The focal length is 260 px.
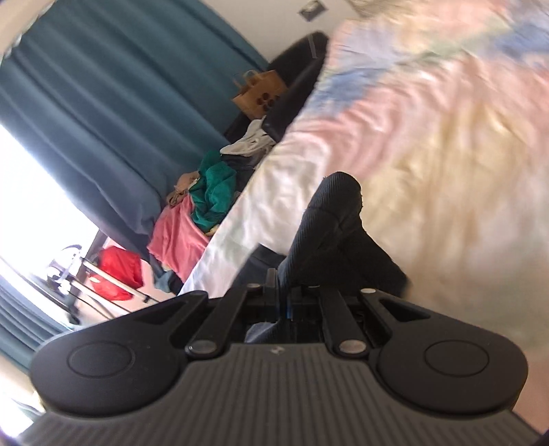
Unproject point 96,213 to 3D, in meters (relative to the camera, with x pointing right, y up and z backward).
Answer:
(-1.098, 0.000, -1.255)

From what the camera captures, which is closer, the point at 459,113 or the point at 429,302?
the point at 429,302

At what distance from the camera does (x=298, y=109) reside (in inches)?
41.02

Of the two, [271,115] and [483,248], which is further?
[271,115]

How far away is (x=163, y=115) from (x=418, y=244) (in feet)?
5.287

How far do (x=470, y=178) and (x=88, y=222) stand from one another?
1874 millimetres

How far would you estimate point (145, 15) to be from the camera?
122.9 centimetres

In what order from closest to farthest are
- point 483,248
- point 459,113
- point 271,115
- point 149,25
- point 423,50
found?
point 483,248 → point 459,113 → point 423,50 → point 271,115 → point 149,25

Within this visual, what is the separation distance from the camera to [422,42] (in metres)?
0.452

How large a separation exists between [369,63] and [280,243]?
573 mm

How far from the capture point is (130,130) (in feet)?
4.400

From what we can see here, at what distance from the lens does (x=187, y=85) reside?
1487 millimetres

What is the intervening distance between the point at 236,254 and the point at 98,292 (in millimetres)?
1161

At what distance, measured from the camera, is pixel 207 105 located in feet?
5.134

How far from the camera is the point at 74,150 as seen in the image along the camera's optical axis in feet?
3.839

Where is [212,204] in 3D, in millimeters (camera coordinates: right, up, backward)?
(-322, 43, -1205)

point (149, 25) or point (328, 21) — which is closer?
point (328, 21)

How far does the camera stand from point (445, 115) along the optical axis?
1.091 ft

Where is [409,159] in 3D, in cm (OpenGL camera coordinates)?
(20.2, 8.4, -35.7)

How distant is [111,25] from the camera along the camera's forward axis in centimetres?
111.8

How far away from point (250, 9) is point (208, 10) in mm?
422

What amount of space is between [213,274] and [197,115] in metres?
1.265

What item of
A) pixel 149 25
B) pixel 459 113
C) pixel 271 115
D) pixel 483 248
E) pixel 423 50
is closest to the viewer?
pixel 483 248
